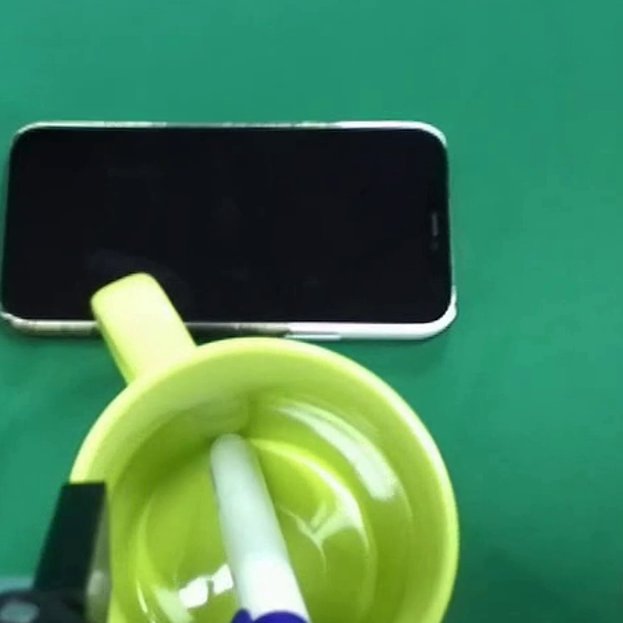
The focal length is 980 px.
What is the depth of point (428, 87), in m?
0.338
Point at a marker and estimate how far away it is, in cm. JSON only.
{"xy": [255, 544], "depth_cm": 23.1}
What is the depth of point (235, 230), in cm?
32.1
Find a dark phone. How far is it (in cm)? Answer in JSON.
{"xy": [228, 224], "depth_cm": 32.1}
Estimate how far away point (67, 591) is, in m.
0.124
